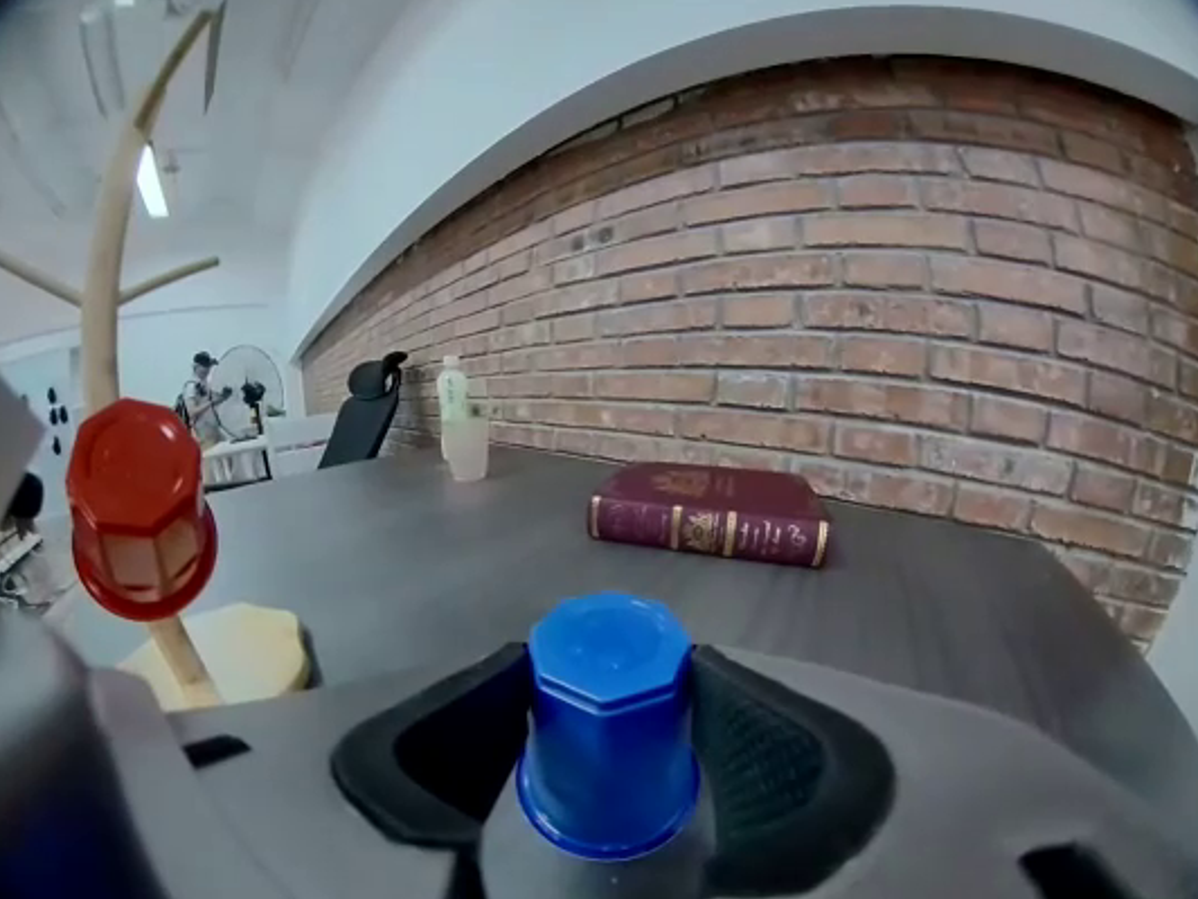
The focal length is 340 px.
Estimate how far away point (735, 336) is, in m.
0.48
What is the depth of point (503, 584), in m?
0.25
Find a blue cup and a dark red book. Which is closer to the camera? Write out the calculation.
Blue cup: at (609, 778), depth ~ 8.1 cm
Dark red book: at (728, 512), depth ~ 28.4 cm
Comparison: 8.1 < 28.4
Closer: blue cup
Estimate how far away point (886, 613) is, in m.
0.20
